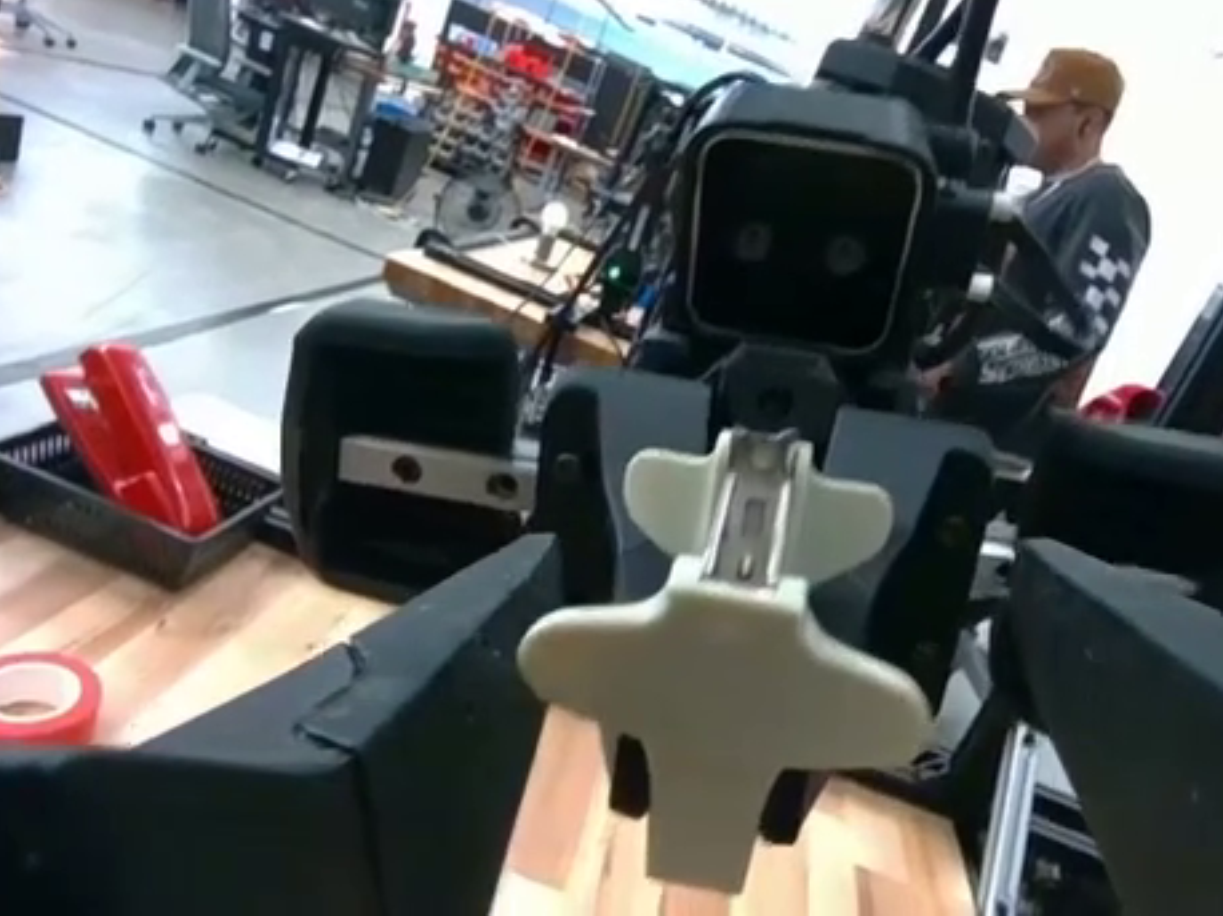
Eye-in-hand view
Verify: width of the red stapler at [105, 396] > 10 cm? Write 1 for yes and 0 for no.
0
